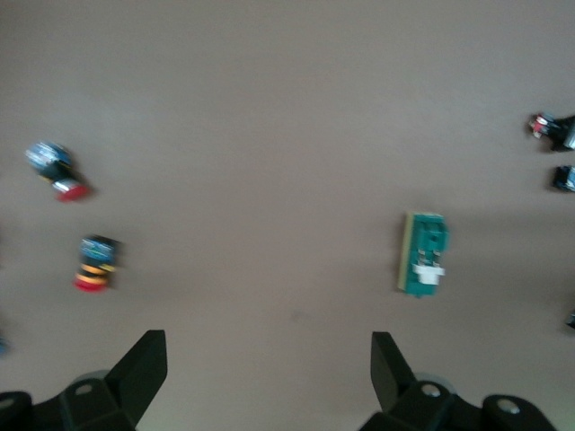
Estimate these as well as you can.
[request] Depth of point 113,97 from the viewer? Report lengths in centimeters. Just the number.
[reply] 48
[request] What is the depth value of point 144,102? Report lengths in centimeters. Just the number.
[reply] 48
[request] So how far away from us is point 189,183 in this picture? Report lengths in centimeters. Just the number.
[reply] 50
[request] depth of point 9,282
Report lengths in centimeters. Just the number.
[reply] 51
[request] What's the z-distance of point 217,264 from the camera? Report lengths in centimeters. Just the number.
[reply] 52
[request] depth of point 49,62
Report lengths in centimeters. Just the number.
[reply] 47
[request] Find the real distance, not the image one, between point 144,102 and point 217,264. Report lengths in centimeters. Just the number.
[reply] 25
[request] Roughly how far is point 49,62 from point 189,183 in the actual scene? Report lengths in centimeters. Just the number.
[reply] 24
